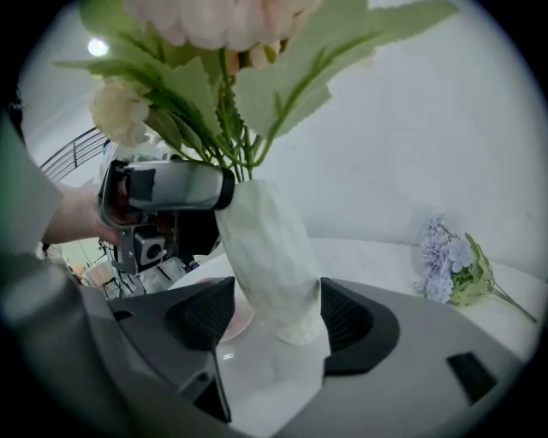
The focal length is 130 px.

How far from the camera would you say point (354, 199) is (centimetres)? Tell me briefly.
The depth is 30.0 centimeters.
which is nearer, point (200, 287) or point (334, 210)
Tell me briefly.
Point (200, 287) sits closer.
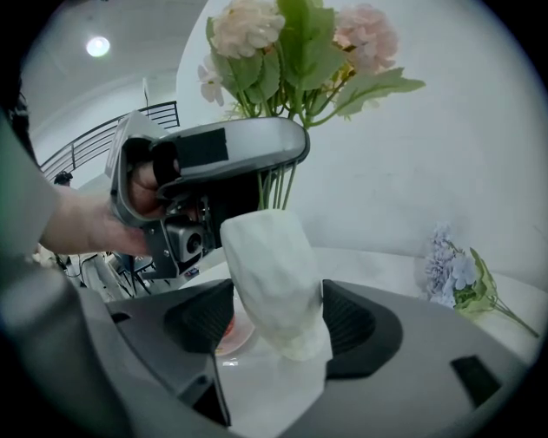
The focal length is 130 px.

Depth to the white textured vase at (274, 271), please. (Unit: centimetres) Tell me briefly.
5.7 centimeters from the camera.
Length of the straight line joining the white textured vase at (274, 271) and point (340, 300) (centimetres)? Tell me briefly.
Approximately 3.4 centimeters.
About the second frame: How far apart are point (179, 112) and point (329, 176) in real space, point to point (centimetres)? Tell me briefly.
approx 352.0 centimeters
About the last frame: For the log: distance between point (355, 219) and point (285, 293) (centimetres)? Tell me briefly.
About 32.0 centimeters apart.
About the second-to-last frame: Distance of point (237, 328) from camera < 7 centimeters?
no
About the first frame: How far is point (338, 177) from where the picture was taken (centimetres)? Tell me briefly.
Looks like 31.4 centimeters.
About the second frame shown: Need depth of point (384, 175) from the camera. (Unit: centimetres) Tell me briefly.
Maybe 21.1 centimeters.
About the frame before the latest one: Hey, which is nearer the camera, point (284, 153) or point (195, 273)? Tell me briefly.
Point (195, 273) is nearer.
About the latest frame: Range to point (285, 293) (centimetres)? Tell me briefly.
5.9 centimeters from the camera.
